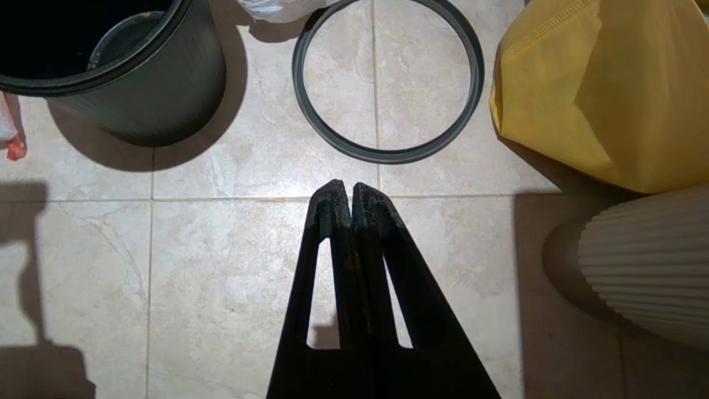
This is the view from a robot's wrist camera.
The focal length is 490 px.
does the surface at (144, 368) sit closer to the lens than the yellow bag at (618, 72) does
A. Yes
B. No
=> B. No
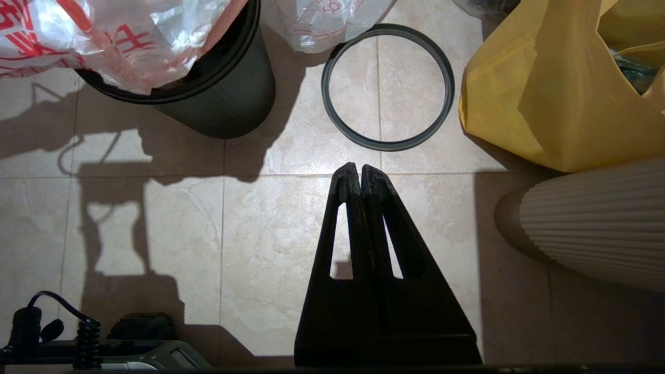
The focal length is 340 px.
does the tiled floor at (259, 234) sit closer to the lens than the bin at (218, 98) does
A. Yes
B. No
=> B. No
